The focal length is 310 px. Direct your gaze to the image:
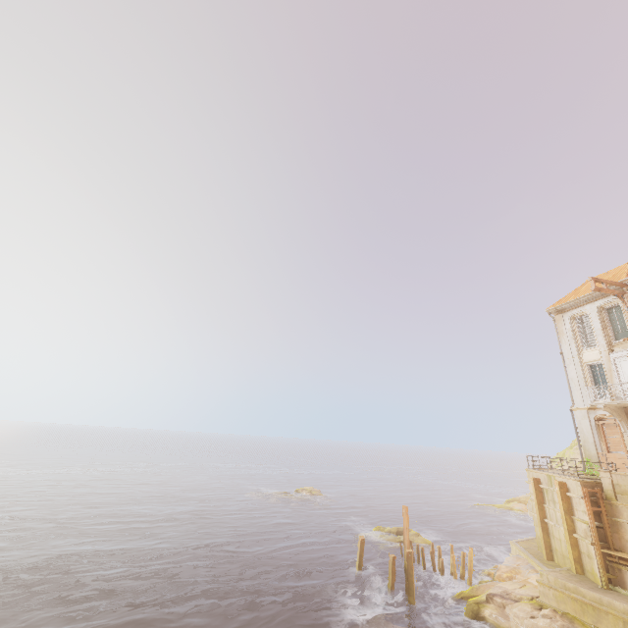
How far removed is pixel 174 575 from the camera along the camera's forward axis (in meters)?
23.6

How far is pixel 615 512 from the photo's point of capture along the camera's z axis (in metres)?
17.2

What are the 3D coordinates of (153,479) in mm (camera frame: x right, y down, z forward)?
(-33658, 34687, 65875)

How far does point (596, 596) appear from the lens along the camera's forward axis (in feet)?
51.8

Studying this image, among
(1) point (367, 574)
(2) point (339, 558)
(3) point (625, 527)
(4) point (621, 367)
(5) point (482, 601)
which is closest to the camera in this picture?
(3) point (625, 527)

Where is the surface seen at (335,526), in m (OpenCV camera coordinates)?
(2.65, 26.70, 39.47)

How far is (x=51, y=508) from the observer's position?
3916 cm

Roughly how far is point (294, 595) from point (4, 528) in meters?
31.0

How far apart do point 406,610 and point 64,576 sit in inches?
941

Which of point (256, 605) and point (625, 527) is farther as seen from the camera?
point (256, 605)

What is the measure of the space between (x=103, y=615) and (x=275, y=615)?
389 inches

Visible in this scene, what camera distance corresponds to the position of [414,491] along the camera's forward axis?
7294 centimetres

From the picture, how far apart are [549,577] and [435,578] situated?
9.87 metres

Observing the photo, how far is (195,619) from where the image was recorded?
1828cm

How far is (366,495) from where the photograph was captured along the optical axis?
2504 inches

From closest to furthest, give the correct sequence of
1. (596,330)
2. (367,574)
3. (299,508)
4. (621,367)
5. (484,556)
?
(621,367) < (596,330) < (367,574) < (484,556) < (299,508)

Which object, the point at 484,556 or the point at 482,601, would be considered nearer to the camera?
the point at 482,601

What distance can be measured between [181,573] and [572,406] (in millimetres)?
33084

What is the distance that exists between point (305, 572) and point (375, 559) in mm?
7633

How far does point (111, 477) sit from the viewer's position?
64.9m

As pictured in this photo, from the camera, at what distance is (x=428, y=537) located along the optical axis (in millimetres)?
37469

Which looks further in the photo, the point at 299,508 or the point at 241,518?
the point at 299,508

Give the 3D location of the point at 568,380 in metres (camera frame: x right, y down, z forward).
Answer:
(20.70, 5.39, 25.53)
